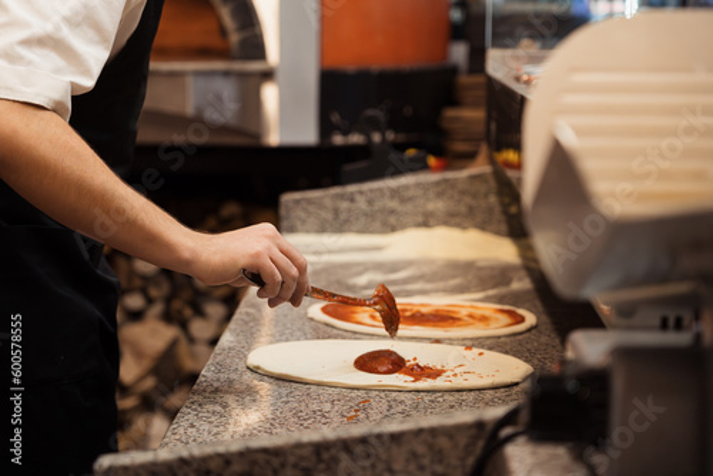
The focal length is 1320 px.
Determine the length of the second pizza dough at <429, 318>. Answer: 0.29 meters
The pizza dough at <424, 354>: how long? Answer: 0.32 meters
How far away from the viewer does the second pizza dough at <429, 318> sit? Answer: 1.69 meters
